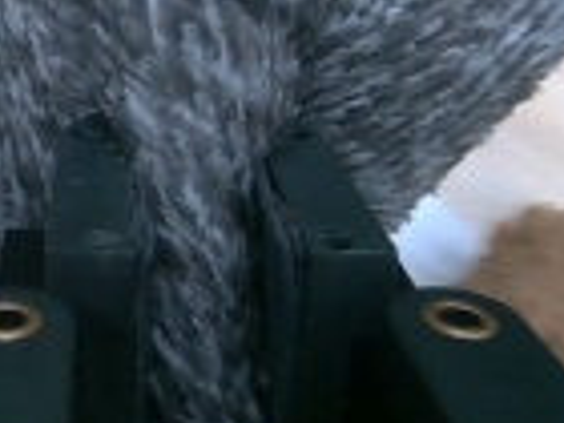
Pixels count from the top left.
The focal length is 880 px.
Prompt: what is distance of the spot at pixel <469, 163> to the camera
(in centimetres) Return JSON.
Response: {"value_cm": 27}

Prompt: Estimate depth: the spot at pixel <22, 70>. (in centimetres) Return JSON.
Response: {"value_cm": 10}

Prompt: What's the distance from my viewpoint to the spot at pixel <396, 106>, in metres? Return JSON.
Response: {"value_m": 0.11}

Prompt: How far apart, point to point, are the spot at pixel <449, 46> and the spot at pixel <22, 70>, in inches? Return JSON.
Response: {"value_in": 2}

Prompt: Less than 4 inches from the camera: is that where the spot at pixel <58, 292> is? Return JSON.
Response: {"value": true}

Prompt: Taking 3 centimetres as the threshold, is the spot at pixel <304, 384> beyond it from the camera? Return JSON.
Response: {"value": true}

